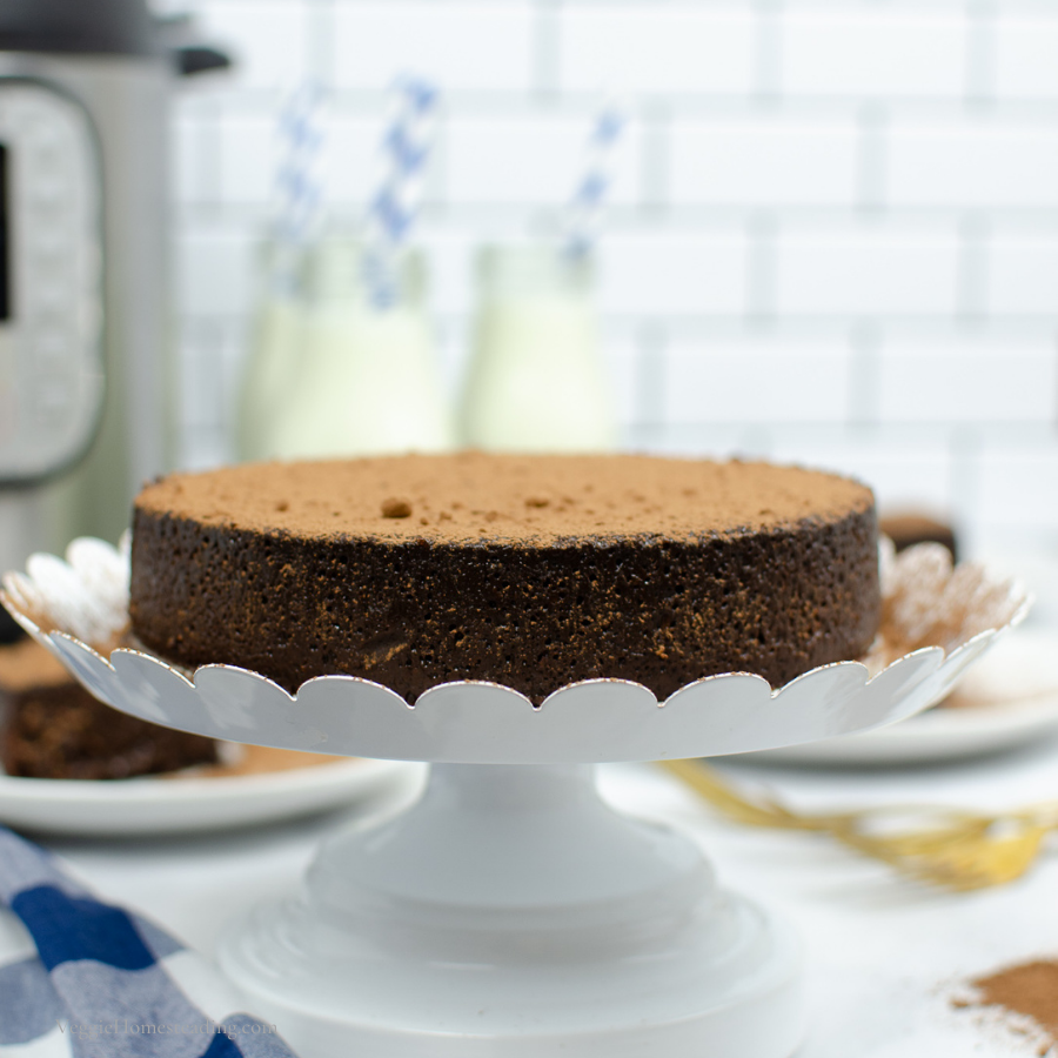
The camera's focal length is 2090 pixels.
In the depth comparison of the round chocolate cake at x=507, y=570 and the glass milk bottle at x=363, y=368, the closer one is the round chocolate cake.
